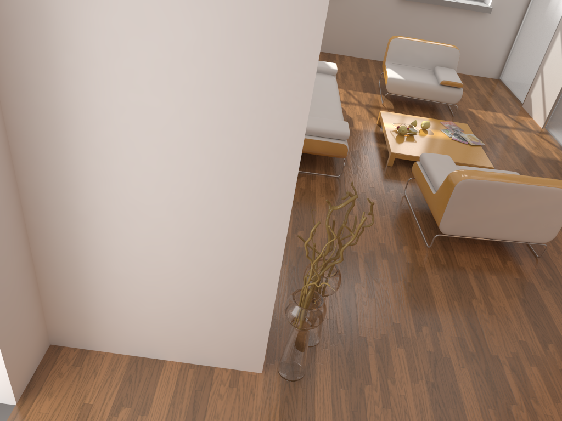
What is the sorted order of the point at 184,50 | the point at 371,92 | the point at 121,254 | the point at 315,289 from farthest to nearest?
the point at 371,92, the point at 315,289, the point at 121,254, the point at 184,50

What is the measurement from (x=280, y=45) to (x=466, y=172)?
2192 millimetres

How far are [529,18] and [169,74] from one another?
683cm

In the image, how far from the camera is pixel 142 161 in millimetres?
1889

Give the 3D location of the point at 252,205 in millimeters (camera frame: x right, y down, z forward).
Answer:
(-115, -21, 1975)

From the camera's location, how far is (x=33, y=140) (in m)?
1.86

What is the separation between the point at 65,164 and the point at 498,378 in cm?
252

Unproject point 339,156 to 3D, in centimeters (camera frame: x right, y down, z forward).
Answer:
(52, -48, 428)

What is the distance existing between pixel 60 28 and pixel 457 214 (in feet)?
9.16

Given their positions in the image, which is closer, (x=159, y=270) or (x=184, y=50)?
(x=184, y=50)

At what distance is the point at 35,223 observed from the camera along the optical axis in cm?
210

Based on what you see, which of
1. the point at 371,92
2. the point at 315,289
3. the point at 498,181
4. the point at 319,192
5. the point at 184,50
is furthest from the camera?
the point at 371,92

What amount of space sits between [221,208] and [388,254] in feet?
6.28

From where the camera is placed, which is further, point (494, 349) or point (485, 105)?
point (485, 105)

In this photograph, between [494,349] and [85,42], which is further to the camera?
[494,349]

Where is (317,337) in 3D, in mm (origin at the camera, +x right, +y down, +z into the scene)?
(206, 720, 2748)

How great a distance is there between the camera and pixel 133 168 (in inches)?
75.1

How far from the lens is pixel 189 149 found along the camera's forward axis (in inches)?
72.7

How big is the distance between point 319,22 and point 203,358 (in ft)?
5.82

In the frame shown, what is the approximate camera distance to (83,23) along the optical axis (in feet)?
5.26

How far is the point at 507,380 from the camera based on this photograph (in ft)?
9.06

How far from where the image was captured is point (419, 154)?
15.3 feet

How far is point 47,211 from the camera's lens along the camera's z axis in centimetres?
205
